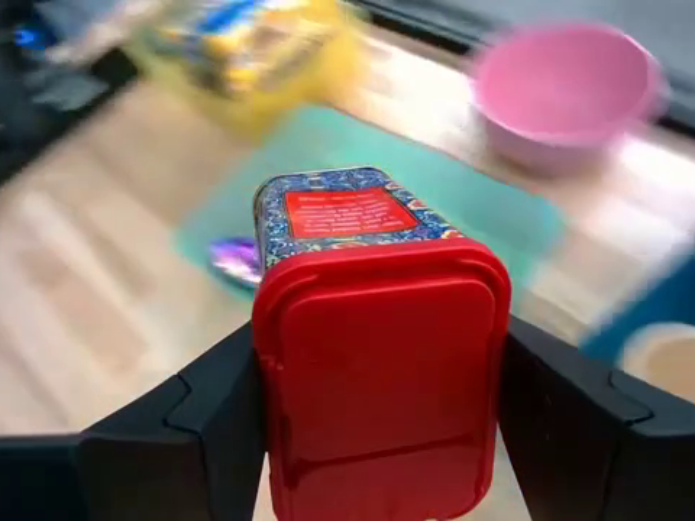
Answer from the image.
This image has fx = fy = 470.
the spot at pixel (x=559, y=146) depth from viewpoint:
14.5 inches
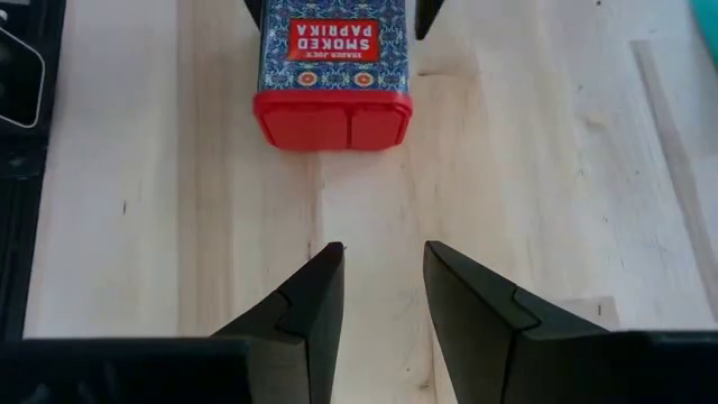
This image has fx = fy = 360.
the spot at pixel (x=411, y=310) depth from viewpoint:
6.7 inches
